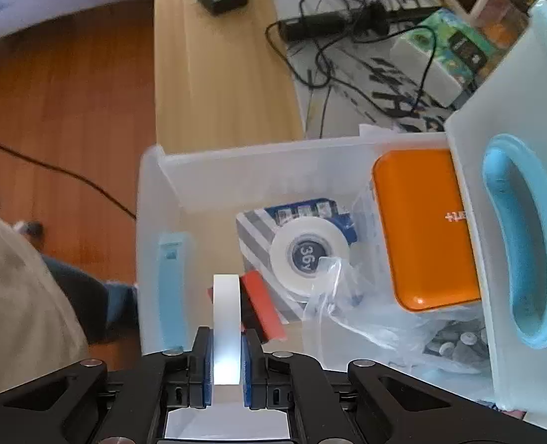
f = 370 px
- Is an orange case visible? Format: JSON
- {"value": true}
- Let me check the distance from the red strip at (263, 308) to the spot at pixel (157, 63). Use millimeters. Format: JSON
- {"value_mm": 343}
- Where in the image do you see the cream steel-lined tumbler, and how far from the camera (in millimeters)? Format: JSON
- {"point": null, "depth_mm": null}
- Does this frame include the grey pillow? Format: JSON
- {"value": false}
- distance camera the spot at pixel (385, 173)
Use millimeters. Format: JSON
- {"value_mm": 199}
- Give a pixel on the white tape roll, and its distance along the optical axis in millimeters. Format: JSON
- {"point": [227, 313], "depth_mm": 112}
